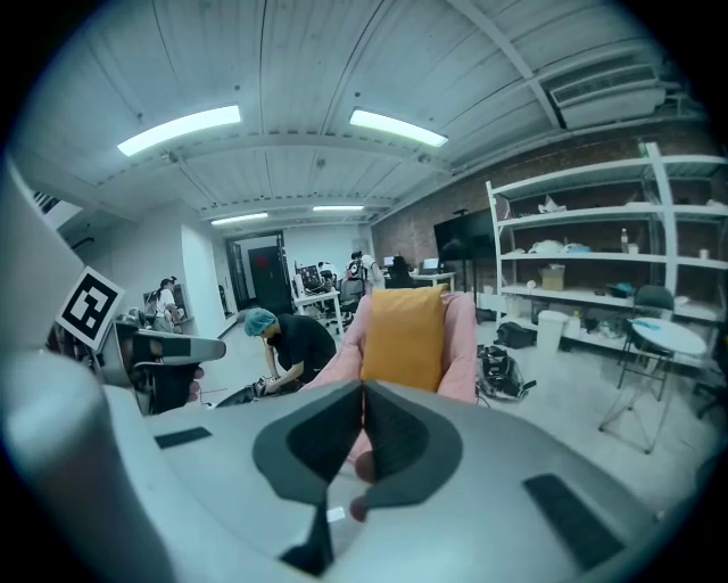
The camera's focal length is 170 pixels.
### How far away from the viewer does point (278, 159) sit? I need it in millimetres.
2006 millimetres.

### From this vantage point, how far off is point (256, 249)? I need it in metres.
4.825 metres.

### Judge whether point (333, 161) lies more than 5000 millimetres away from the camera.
No.

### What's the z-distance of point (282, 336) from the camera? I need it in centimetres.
125.1 centimetres.

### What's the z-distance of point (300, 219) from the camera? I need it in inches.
180.4 inches.

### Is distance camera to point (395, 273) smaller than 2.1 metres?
No.

